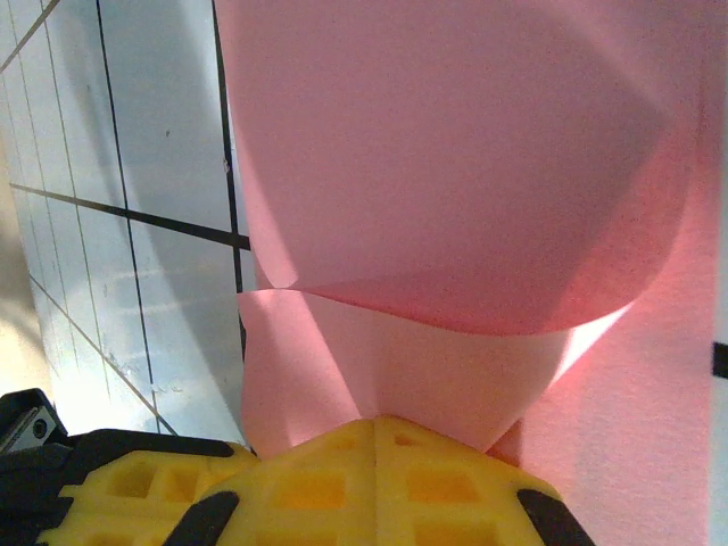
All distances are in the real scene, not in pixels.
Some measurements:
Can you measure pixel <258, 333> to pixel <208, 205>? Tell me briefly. My estimate is 1.8 inches.
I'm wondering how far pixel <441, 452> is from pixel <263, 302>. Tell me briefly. approx 2.5 inches
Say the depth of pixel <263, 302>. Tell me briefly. That's 4.6 inches.
